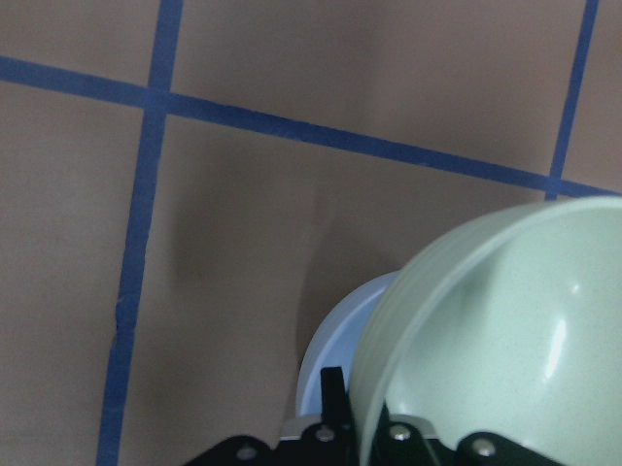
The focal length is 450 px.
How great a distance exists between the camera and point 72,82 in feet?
0.649

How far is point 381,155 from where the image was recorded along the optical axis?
0.249 metres

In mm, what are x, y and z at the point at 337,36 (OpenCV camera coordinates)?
(12, -103, 232)

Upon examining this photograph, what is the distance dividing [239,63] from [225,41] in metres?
0.012

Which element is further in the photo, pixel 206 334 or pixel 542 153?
pixel 542 153

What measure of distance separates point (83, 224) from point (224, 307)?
78 mm

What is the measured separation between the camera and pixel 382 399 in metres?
0.122

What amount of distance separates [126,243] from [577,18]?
0.296 metres

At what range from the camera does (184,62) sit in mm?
211

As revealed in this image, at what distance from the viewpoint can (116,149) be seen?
0.679 ft

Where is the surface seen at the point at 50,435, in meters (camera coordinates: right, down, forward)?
(-0.126, 0.096, 0.215)

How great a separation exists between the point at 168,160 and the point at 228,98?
4.2cm

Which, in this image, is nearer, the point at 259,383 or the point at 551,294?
the point at 551,294

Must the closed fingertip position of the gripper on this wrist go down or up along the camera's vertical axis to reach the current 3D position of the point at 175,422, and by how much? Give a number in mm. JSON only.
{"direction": "down", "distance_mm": 40}

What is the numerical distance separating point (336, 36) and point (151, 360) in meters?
0.190

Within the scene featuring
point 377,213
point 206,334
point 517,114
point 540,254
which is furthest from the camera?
point 517,114

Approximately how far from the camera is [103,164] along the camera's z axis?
20.6cm

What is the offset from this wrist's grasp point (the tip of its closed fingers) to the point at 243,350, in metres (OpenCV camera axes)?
(-0.050, 0.004, 0.079)

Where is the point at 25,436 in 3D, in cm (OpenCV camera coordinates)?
(-13.6, 9.5, 21.2)

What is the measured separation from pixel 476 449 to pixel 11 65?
8.76 inches

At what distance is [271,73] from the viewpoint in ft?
0.736

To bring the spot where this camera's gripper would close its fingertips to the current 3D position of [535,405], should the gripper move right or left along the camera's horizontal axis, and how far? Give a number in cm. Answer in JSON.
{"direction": "right", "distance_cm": 6.7}

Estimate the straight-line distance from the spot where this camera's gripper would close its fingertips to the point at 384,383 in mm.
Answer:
43

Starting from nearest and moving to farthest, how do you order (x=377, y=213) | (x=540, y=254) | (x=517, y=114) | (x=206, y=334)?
(x=540, y=254) < (x=206, y=334) < (x=377, y=213) < (x=517, y=114)

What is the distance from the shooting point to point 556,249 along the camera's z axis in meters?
0.145

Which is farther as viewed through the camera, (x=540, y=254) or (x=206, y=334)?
(x=206, y=334)

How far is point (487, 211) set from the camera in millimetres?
276
